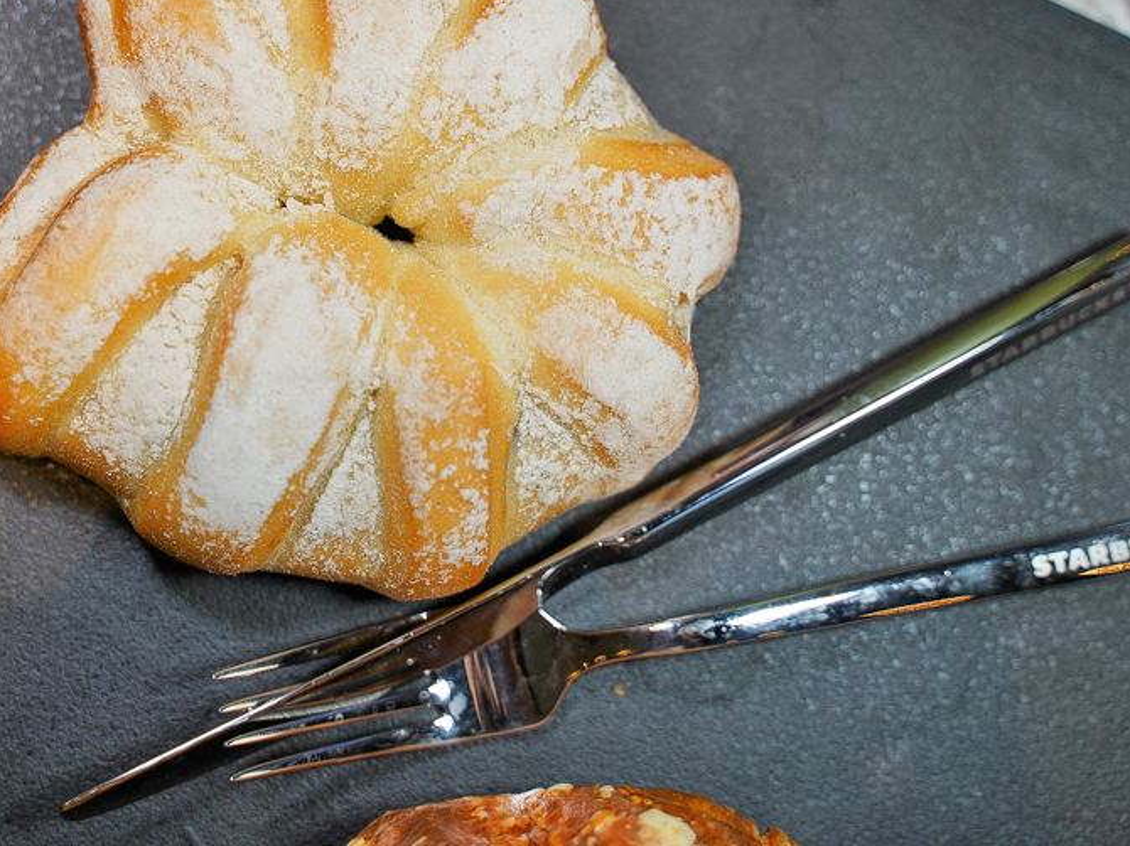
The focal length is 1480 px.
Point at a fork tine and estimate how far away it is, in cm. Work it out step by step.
Location: (329, 646)
Opposite edges: (213, 680), (442, 612)
Span in pixels = √((442 - 213)² + (680 - 612)²) = 239 px
Actual span ≈ 4.3 cm
Distance = focal length · actual span / span in pixels = 1480 · 4.3 / 239 = 26.6 cm
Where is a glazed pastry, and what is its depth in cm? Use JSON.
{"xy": [341, 257], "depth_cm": 22.9}
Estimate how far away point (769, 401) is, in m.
0.280
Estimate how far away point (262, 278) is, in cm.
22.6
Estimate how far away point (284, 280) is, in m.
0.226
